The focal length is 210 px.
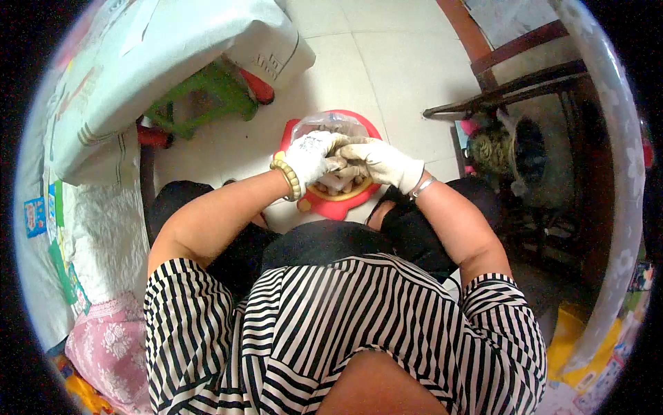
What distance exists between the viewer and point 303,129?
19.53 inches

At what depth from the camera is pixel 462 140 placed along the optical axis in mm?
691

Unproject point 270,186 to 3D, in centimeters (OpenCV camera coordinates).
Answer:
(-10.0, -4.1, 30.2)

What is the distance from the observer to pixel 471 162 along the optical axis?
0.679 m

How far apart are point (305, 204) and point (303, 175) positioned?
0.302 m

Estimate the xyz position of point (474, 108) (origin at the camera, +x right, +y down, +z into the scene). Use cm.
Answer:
(52.9, -41.0, 61.9)

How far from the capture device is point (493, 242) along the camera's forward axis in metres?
0.282

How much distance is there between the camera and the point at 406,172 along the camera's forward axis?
0.350m

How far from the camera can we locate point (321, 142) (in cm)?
34.3

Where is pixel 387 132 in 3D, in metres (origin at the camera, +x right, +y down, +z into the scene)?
(0.180, -0.296, 0.712)

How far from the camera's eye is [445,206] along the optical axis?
0.323 meters

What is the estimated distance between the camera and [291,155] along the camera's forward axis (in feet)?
1.129

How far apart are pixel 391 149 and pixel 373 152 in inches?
1.31

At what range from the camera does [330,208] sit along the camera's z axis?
2.077 feet
